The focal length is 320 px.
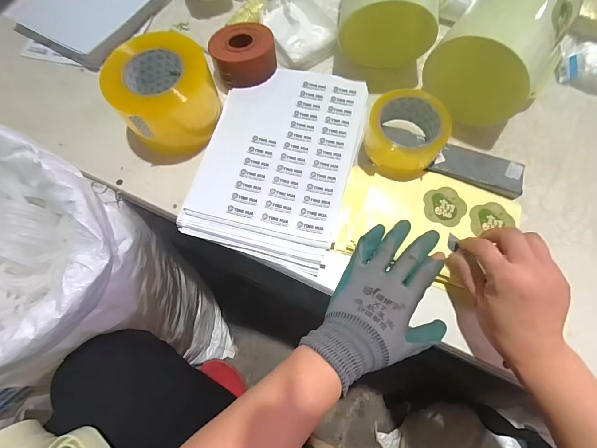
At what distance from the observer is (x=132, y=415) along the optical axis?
44.1 cm

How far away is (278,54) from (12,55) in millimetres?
444

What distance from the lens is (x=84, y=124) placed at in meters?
0.491

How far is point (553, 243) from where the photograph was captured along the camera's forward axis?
1.370ft

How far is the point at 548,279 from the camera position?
0.311m

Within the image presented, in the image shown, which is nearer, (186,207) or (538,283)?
(538,283)

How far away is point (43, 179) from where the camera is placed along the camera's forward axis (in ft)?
1.248

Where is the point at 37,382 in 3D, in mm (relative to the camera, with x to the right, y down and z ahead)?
(-359, 218, 434)

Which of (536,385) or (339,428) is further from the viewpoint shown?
(339,428)

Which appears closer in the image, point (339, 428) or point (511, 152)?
point (511, 152)

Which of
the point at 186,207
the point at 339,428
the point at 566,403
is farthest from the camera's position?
the point at 339,428

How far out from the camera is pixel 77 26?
1.733ft

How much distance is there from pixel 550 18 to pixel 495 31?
69 mm

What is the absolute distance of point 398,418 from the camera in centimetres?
76.6

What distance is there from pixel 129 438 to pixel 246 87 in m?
0.535

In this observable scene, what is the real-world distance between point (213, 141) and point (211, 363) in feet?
1.886

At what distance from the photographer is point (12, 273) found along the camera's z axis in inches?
16.94

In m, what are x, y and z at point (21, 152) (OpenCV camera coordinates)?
(-0.338, -0.087, 0.384)

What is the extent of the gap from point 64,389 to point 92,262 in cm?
18.2

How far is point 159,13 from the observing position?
22.24 inches

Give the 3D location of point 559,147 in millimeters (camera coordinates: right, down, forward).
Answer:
(390, -115, 471)

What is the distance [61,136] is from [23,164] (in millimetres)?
127

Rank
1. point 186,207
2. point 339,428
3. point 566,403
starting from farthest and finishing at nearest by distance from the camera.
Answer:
point 339,428 → point 186,207 → point 566,403
